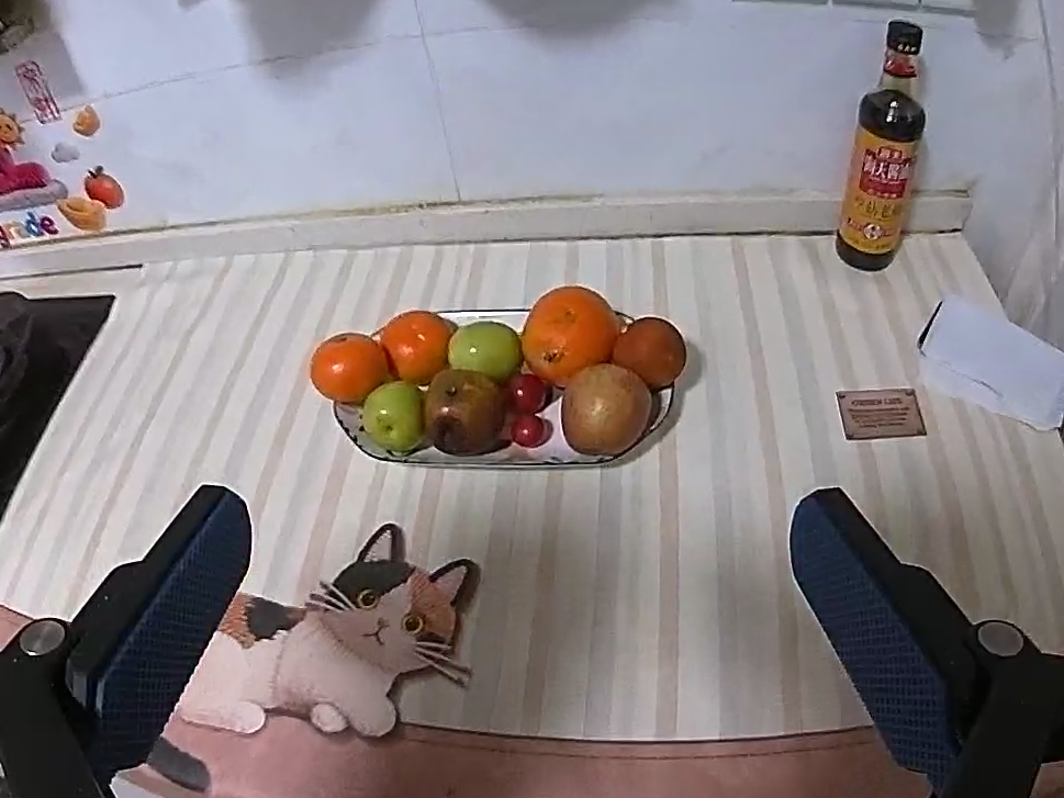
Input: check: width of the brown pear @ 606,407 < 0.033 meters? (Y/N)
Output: N.
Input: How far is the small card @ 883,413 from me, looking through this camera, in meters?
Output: 0.497 meters.
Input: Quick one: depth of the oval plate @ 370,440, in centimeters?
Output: 52.0 centimeters.
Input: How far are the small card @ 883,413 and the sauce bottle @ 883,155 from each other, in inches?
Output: 8.7 inches.
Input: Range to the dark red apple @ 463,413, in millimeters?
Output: 479 millimeters.
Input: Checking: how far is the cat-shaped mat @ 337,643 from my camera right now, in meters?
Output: 0.424 meters.
